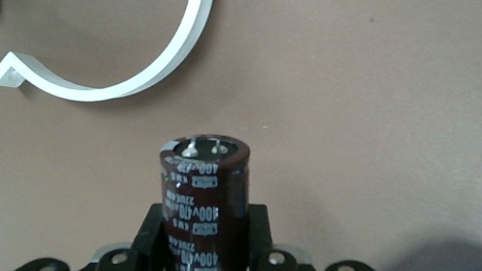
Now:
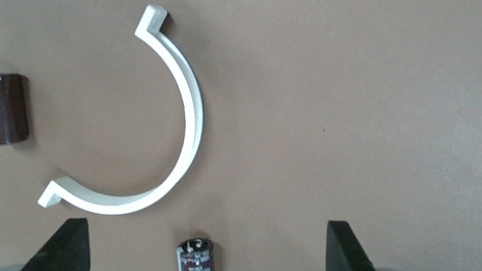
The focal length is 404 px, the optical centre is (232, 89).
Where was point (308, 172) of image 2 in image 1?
[341, 74]
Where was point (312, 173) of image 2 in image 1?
[346, 76]
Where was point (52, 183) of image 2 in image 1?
[10, 54]
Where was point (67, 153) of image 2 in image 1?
[36, 26]
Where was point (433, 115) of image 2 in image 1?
out of view
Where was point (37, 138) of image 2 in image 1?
[3, 5]
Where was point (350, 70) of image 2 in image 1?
out of view
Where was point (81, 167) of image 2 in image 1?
[52, 46]
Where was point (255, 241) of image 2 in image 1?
[259, 160]
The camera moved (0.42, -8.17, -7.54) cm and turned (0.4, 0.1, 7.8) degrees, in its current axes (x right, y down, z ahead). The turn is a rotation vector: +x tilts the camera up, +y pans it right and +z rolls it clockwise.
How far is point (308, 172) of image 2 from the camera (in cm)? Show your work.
In image 1: (341, 74)
Lens distortion: small
With the camera's turn undone = (341, 74) rotated by (-0.4, -0.1, -7.8) degrees = (337, 62)
Shift in y = 62 - 172 = -110 px
Pixels from centre = 62 - 89 = -27 px
Depth = (focal length * move down - pixels from centre * move ahead) / shift = (404 * (-8.17) - (-27) * (-7.54)) / (-110) = (-3300.68 - 203.58) / (-110) = -3504.26 / (-110) = 31.9 cm
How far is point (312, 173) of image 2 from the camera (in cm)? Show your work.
In image 1: (346, 76)
Lens distortion: small
With the camera's turn undone = (346, 76) rotated by (-0.4, -0.1, -7.8) degrees = (343, 64)
Shift in y = 64 - 173 = -109 px
Pixels from centre = 64 - 89 = -25 px
Depth = (focal length * move down - pixels from centre * move ahead) / shift = (404 * (-8.17) - (-25) * (-7.54)) / (-109) = (-3300.68 - 188.5) / (-109) = -3489.18 / (-109) = 32.0 cm
